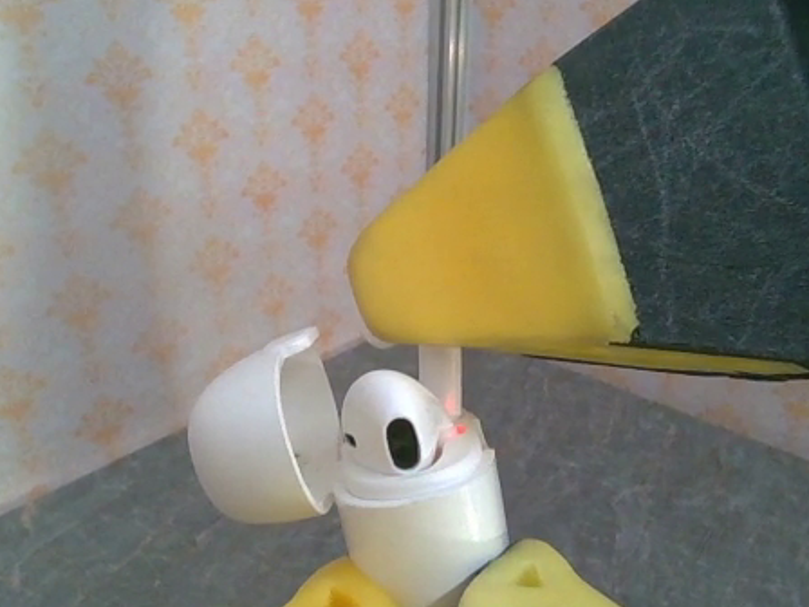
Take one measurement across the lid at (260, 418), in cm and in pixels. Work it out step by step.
Physical size ≈ 2.0 cm
Opposite edges: (246, 358), (285, 521)
Apparent size = √((285 − 246)² + (521 − 358)²) = 168 px
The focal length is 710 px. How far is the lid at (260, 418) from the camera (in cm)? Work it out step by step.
Distance = focal length × physical size / apparent size = 710 × 2.0 / 168 = 8.5 cm
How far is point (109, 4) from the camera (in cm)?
57.5
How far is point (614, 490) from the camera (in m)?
0.66
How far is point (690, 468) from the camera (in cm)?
69.3
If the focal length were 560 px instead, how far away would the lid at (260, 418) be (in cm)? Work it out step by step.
Distance = focal length × physical size / apparent size = 560 × 2.0 / 168 = 6.7 cm
